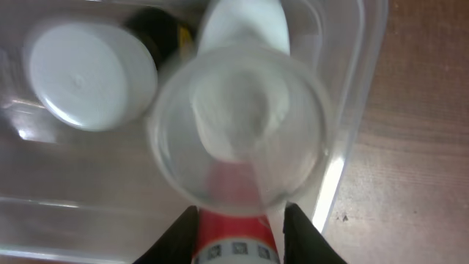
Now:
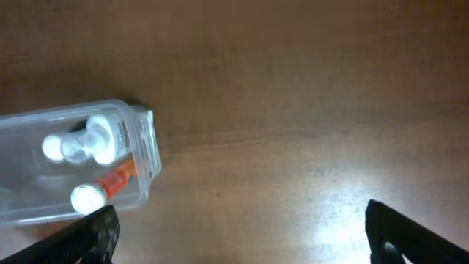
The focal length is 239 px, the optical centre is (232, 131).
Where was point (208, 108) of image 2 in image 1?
[404, 62]
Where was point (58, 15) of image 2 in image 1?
out of view
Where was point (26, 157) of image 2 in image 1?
out of view
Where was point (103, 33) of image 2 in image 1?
out of view
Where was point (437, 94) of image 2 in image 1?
out of view
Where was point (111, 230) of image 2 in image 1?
on the gripper
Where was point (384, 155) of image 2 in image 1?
out of view
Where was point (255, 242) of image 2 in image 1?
out of view
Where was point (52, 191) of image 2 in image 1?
[40, 148]
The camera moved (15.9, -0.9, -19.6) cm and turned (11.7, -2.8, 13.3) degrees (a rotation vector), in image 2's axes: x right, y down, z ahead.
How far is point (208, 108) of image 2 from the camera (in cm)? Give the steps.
In image 1: (404, 62)
Lens distortion: small
With the camera's turn undone = (404, 62) rotated by (-11.7, 2.8, -13.3) degrees = (398, 73)
Disparity in x = 398 - 208 = 190 px
Pixels from centre = 398 - 232 = 166 px
Depth = (focal length × move right - pixels from centre × move ahead) / disparity = (239 × 15.9 - 166 × (-19.6)) / 190 = (3800.1 - (-3253.6)) / 190 = 7053.7 / 190 = 37.1 cm
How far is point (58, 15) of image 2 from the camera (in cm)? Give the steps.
In image 1: out of view, so can't triangulate
Estimated depth ≈ 35.3 cm
